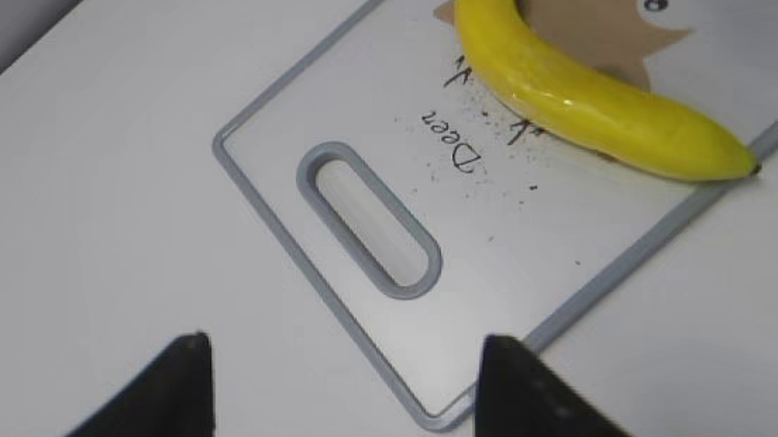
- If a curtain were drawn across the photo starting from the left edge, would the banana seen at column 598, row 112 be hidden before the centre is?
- no
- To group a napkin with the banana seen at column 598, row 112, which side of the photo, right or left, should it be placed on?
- right
